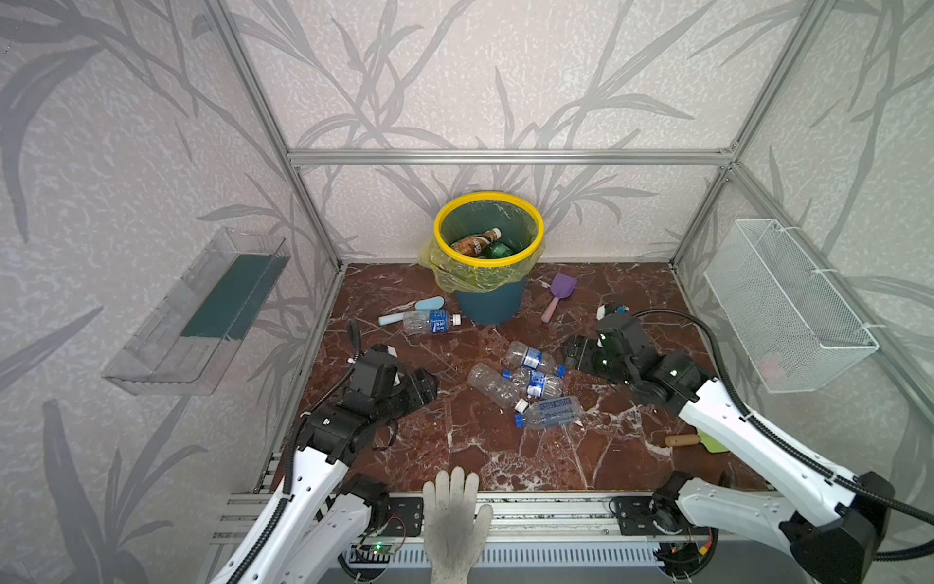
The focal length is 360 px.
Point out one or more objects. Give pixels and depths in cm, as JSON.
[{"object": "green soda bottle", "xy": [492, 250], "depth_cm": 103.1}, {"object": "brown tea bottle", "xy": [469, 246], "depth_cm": 97.8}, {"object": "clear ribbed bottle white cap", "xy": [504, 391], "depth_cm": 87.7}, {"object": "clear plastic shelf tray", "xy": [187, 344], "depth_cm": 64.5}, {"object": "white knit glove", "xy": [453, 527], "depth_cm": 73.6}, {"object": "purple toy shovel", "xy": [563, 285], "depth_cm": 116.7}]
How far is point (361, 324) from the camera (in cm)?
107.8
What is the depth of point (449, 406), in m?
0.91
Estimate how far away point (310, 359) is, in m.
1.03
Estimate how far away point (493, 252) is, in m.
1.03
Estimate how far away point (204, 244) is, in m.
0.72
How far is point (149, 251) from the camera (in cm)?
60.0
